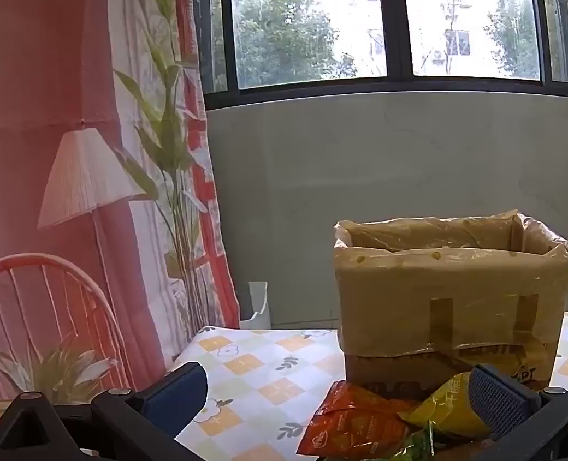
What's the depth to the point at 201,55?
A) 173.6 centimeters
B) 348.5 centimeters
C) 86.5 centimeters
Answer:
A) 173.6 centimeters
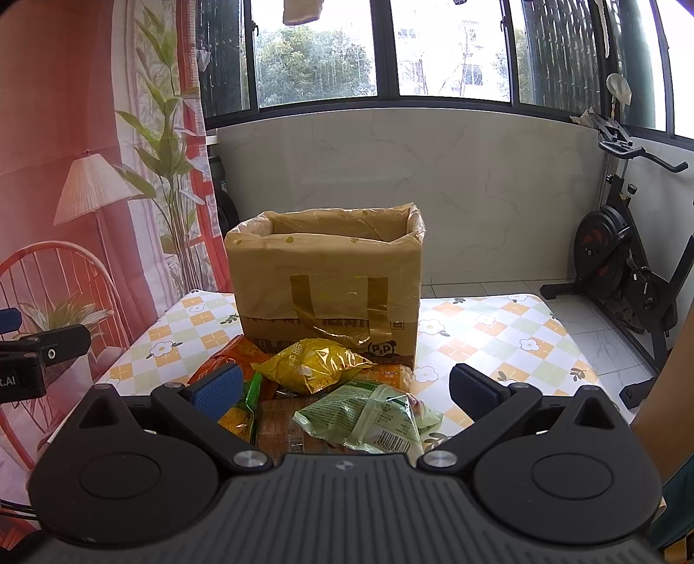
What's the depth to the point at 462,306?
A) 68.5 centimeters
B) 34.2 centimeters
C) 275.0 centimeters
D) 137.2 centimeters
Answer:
A) 68.5 centimeters
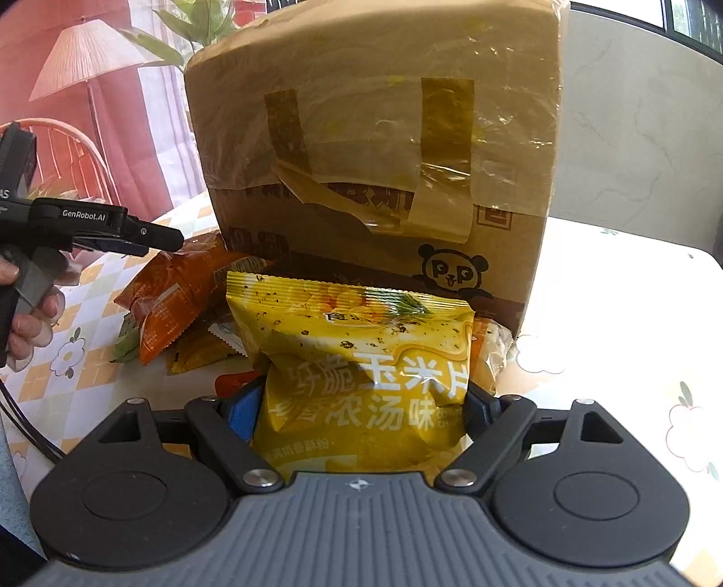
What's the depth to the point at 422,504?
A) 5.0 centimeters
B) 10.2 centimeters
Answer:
A) 5.0 centimeters
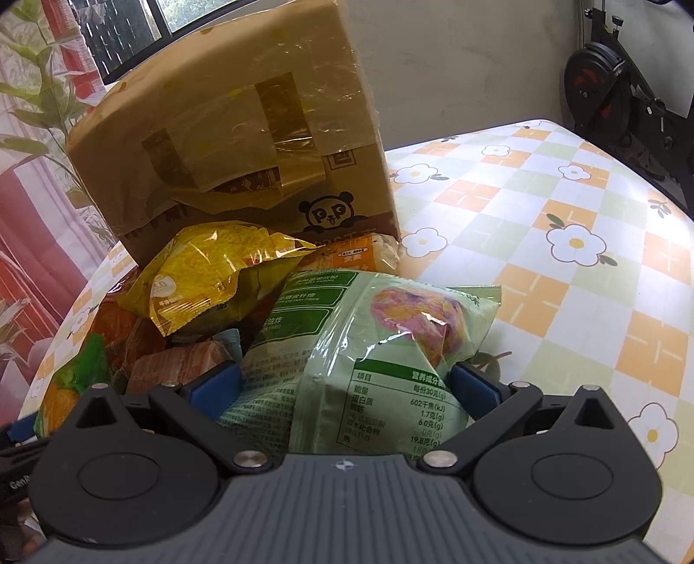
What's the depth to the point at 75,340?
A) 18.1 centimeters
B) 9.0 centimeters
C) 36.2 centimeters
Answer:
C) 36.2 centimeters
